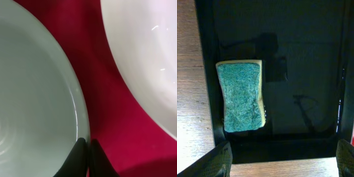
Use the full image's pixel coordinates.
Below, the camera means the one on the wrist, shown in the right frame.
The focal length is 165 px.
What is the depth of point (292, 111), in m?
0.253
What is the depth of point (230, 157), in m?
0.094
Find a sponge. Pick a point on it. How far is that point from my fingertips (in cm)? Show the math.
Where the fingertips would meet: at (283, 149), depth ≈ 9.5 cm
Sponge: at (241, 95), depth ≈ 20.5 cm
Forward = object depth − fingertip depth = 20.5 − 9.5 = 11.0 cm
Right of the fingertips ≈ -5.3 cm
Down from the fingertips ≈ -2.8 cm
Total distance = √(forward² + right² + down²) = √(11.0² + (-5.3)² + (-2.8)²) = 12.5 cm
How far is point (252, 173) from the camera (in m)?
0.282
